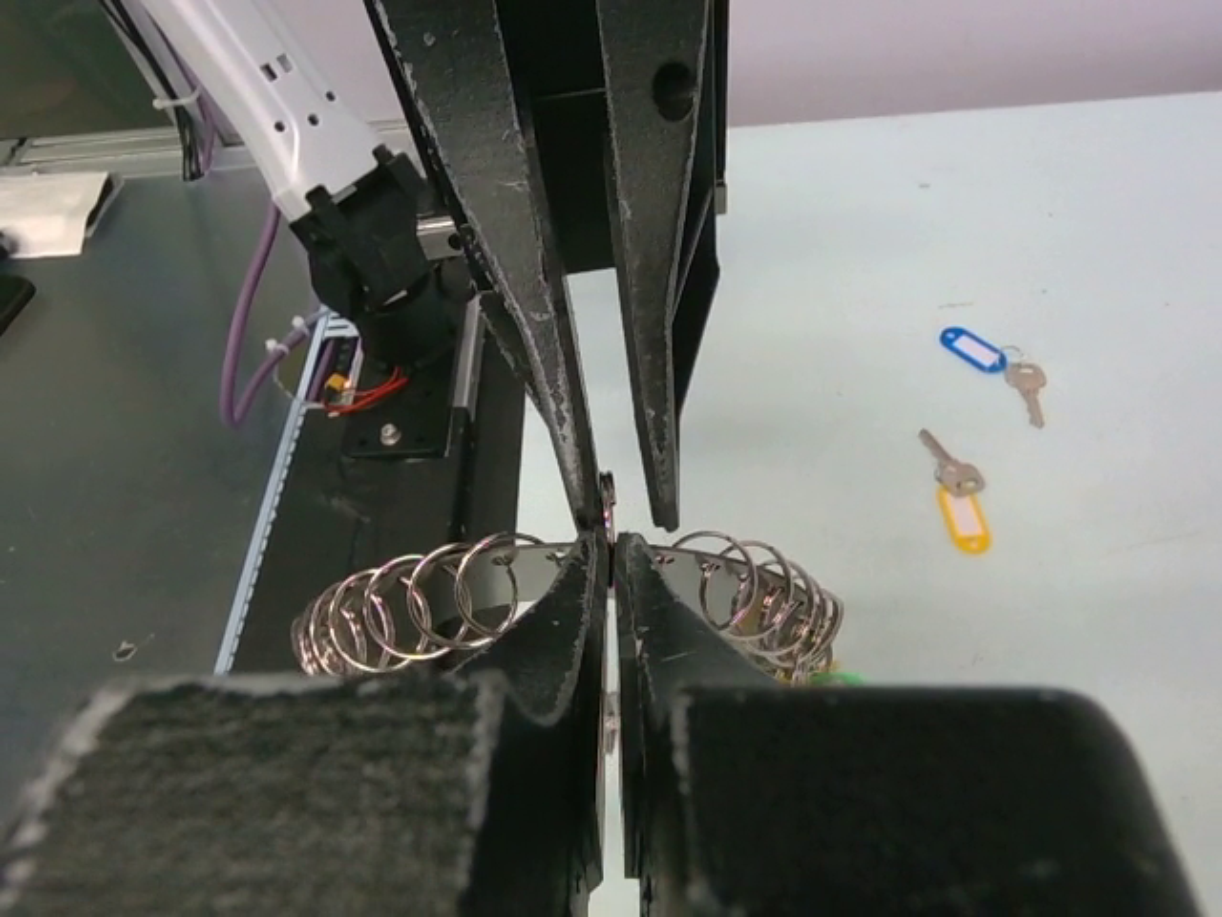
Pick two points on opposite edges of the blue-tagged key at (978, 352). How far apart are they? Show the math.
Actual span ≈ 4.8 cm
Edges: (942, 331), (1004, 368)
Apparent span = √((1004 - 942)² + (368 - 331)²) = 72 px
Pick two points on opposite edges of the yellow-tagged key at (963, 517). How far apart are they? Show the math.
Actual span ≈ 3.6 cm
Edges: (956, 497), (977, 553)
Apparent span = √((977 - 956)² + (553 - 497)²) = 60 px
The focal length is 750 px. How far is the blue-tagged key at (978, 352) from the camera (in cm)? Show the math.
Distance = focal length · actual span / apparent span = 750 · 4.8 / 72 = 50.0 cm
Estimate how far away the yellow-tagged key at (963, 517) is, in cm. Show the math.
Distance = focal length · actual span / apparent span = 750 · 3.6 / 60 = 45.0 cm
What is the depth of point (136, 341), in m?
0.589
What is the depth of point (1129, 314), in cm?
51.9
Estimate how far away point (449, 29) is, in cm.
12.7
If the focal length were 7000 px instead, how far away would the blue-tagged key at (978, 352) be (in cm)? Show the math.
Distance = focal length · actual span / apparent span = 7000 · 4.8 / 72 = 466.7 cm
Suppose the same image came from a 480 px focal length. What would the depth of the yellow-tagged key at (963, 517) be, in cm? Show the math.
Distance = focal length · actual span / apparent span = 480 · 3.6 / 60 = 28.8 cm
